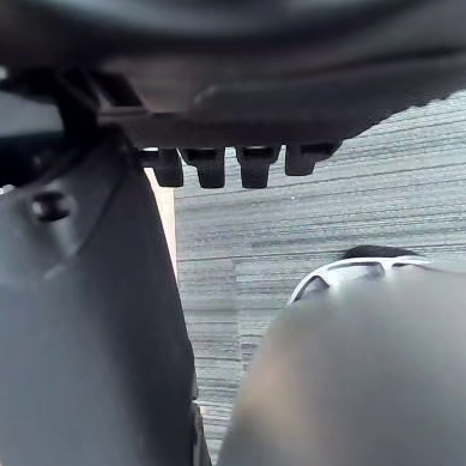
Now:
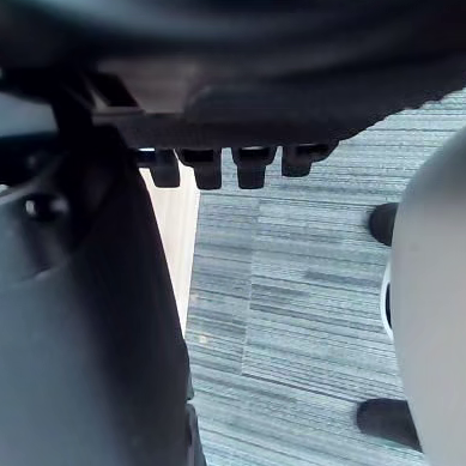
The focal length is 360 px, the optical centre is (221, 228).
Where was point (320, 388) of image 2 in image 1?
hidden
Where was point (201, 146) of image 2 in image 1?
on the gripper
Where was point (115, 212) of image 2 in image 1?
on the gripper
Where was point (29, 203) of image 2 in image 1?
on the gripper
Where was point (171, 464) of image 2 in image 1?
on the gripper
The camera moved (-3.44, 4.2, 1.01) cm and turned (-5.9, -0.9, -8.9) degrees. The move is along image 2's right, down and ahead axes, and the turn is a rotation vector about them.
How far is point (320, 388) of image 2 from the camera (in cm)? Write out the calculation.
Same point in image 1: hidden, so can't triangulate
Estimated depth ≈ 59.3 cm
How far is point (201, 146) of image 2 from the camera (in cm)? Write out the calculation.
Same point in image 1: it moves with the camera, so can't triangulate
Estimated depth ≈ 8.0 cm
